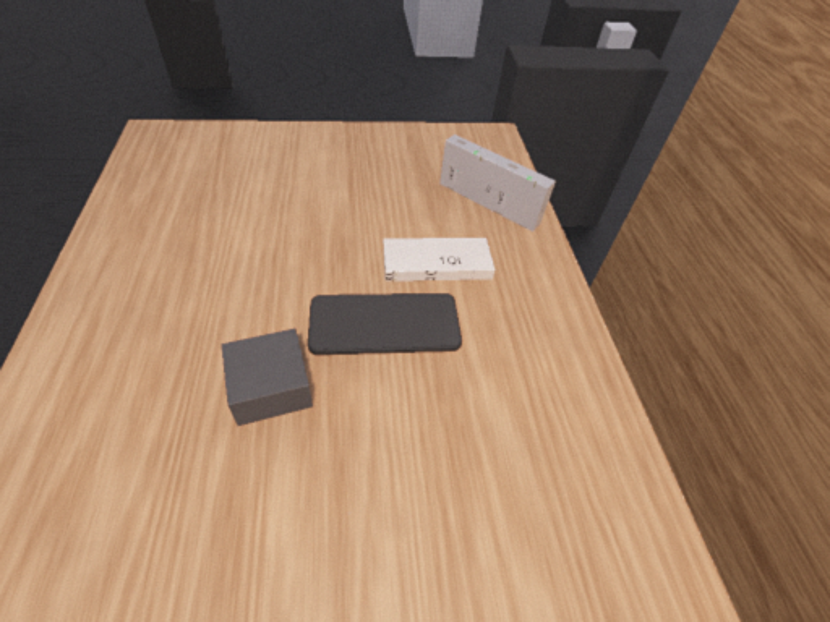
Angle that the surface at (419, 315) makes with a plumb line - 90°
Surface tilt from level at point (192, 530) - 0°
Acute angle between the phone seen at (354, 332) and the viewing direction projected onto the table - 80°
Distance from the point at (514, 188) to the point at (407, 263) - 6.4 inches
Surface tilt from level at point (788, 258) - 90°
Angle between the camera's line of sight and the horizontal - 50°
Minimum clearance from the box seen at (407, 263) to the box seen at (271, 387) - 4.8 inches
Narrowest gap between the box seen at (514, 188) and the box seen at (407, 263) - 2.5 inches
